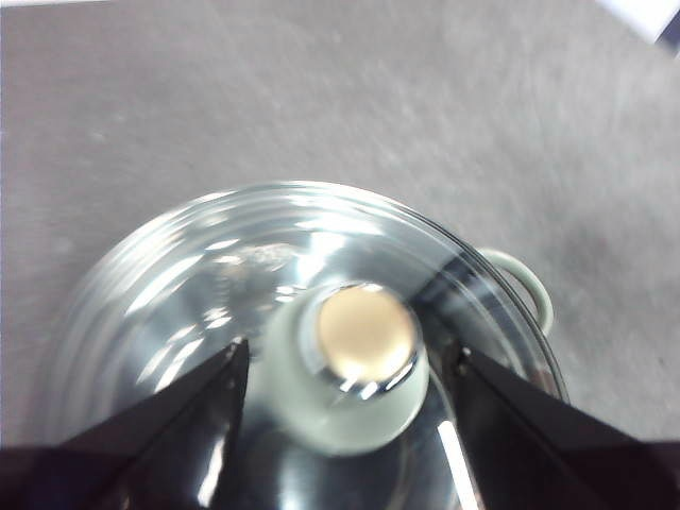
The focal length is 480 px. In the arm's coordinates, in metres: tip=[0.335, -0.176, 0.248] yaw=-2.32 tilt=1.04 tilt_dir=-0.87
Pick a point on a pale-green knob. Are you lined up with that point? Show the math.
Pale-green knob: pixel (357, 367)
Where the gripper would land if it went straight down: (316, 429)
Error right in the picture ≈ 0.011 m
Error up in the picture ≈ 0.014 m
Picture right, in the arm's axes = (cos(yaw), sin(yaw)) = (cos(-2.32), sin(-2.32)) = (-0.681, -0.732)
Picture up, in the arm's axes = (-sin(yaw), cos(yaw)) = (0.732, -0.681)
Move = error right × picture right + error up × picture up = 0.011 × (-0.681, -0.732) + 0.014 × (0.732, -0.681) = (0.003, -0.018) m
Goal = tip + move = (0.335, -0.176) + (0.003, -0.018) = (0.338, -0.194) m
Length of the move = √(0.003² + (-0.018)²) = 0.018 m
Lined up (within 0.02 m)? 0.018 < 0.02, so yes
